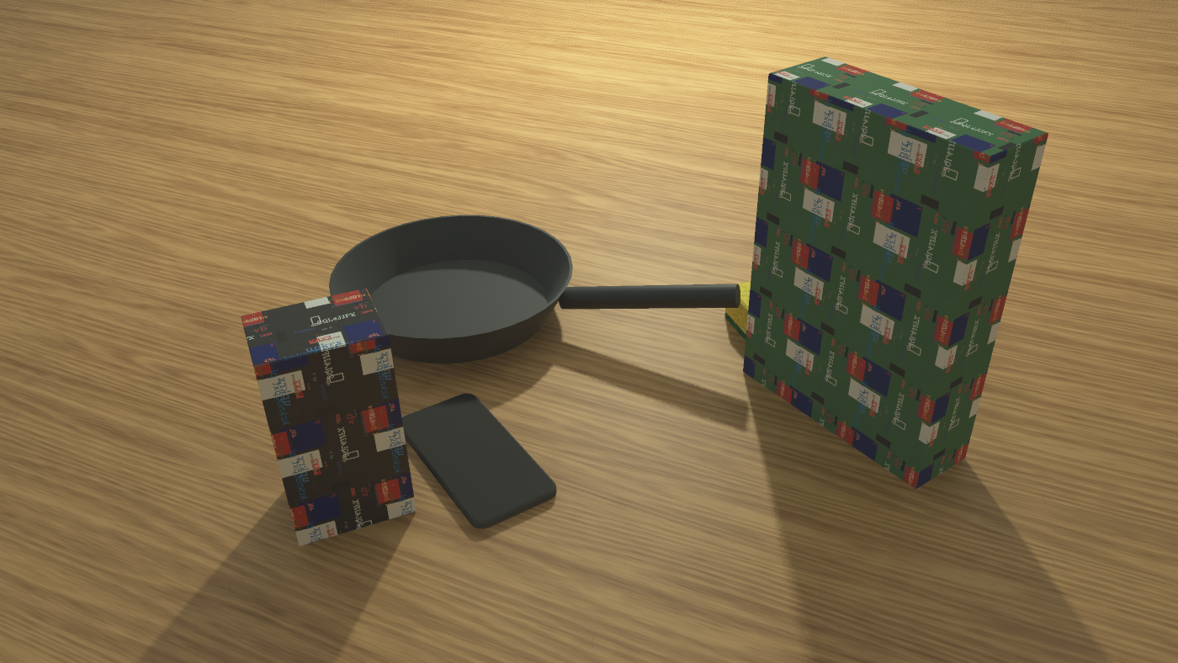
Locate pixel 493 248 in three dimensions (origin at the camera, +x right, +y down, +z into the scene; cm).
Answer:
(-10.4, -9.0, 107.8)

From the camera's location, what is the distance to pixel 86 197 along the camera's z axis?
123.9cm

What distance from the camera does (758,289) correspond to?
851 millimetres

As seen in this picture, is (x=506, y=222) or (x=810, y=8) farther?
(x=810, y=8)

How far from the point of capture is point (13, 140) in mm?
1393

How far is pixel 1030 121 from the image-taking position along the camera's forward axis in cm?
138.8

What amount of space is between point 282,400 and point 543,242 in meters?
0.433

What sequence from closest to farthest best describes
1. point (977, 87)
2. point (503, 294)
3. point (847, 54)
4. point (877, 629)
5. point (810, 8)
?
point (877, 629) < point (503, 294) < point (977, 87) < point (847, 54) < point (810, 8)

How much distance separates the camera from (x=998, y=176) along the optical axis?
2.087 feet

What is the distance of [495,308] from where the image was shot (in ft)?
3.283

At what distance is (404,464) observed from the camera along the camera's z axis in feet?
2.420

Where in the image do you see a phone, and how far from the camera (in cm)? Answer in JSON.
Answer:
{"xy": [477, 460], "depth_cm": 80.3}

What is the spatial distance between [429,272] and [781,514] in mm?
486

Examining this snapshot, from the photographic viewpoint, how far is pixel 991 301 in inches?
27.93

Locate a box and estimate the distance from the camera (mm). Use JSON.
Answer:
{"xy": [332, 412], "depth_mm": 689}

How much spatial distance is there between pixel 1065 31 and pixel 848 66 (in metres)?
1.184

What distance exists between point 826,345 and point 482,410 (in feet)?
0.970

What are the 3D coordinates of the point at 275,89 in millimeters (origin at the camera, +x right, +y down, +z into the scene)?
(-489, -378, 1546)

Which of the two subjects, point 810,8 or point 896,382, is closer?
point 896,382
